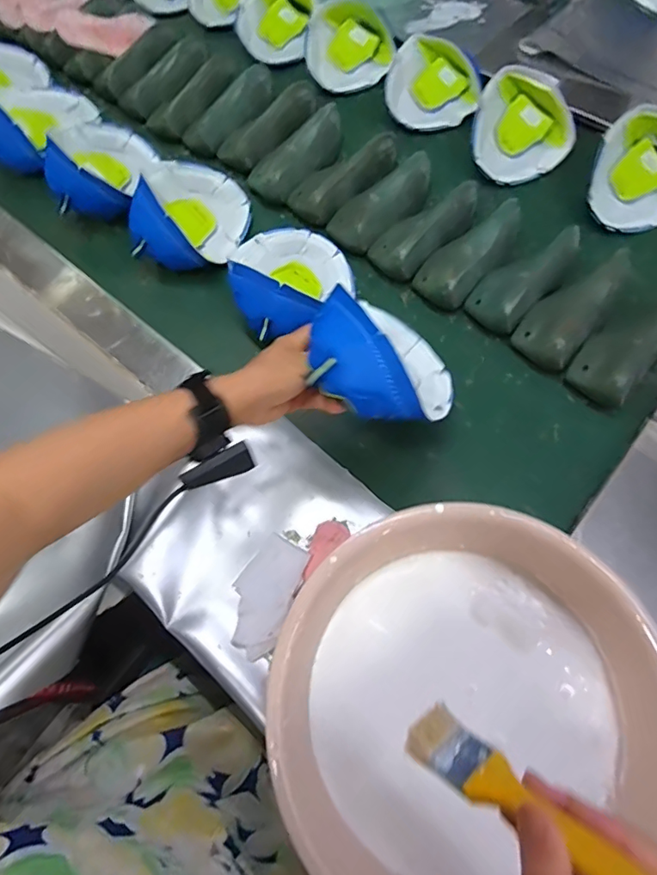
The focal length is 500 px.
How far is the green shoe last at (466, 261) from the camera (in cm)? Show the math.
Edge pixels: (517, 200), (422, 298)
Actual span: about 20.1 cm
Apparent span = sqrt((517 - 422)^2 + (298 - 200)^2) = 136 px
Depth = focal length * actual span / apparent span = 500 * 20.1 / 136 = 73.9 cm
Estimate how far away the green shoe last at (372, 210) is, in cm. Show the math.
Edge pixels: (330, 238), (429, 160)
Actual span: about 19.7 cm
Apparent span = sqrt((429 - 330)^2 + (238 - 160)^2) = 126 px
Depth = focal length * actual span / apparent span = 500 * 19.7 / 126 = 78.2 cm
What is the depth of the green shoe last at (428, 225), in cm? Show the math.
Edge pixels: (380, 272), (477, 185)
Actual span: about 19.7 cm
Apparent span = sqrt((477 - 380)^2 + (272 - 185)^2) = 130 px
Depth = focal length * actual span / apparent span = 500 * 19.7 / 130 = 75.8 cm
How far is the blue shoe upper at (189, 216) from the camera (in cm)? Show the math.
Edge pixels: (128, 217), (251, 217)
Actual span: about 18.4 cm
Apparent span = 251 - 128 = 123 px
Depth = focal length * actual span / apparent span = 500 * 18.4 / 123 = 74.8 cm
